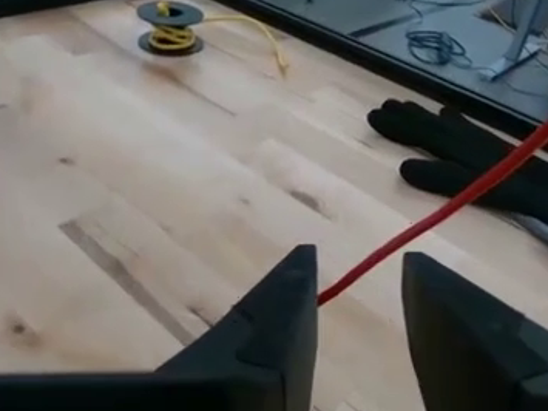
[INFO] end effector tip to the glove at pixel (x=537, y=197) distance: 30.6 centimeters
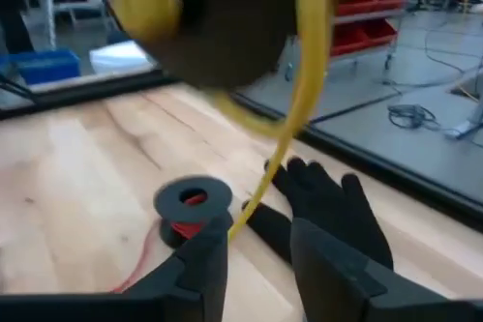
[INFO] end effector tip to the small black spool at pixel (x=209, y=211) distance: 14.8 centimeters
